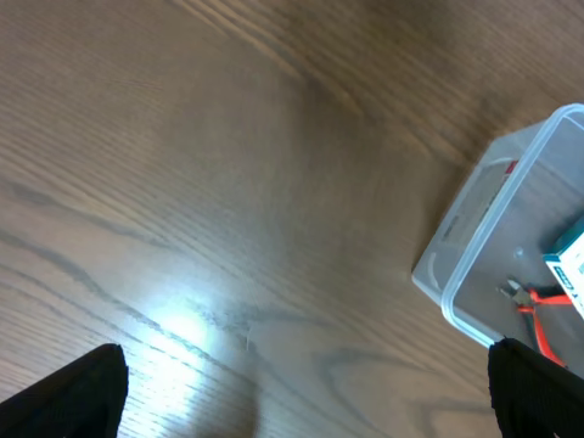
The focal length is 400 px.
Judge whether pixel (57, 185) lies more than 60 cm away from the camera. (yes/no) no
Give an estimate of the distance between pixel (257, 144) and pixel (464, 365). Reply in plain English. The segment joining pixel (257, 144) and pixel (464, 365) has a length of 28.7 cm.
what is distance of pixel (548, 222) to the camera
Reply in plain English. Measured from the camera, pixel (548, 222) is 36.8 cm away.
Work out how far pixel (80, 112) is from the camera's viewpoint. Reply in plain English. Pixel (80, 112) sits 33.4 cm from the camera.
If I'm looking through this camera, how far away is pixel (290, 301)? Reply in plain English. In camera coordinates, pixel (290, 301) has a depth of 35.5 cm.
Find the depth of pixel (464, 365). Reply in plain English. Along the camera's viewing axis, pixel (464, 365) is 37.2 cm out.
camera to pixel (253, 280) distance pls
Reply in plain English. Relative to the camera, pixel (253, 280) sits at a depth of 35.2 cm.
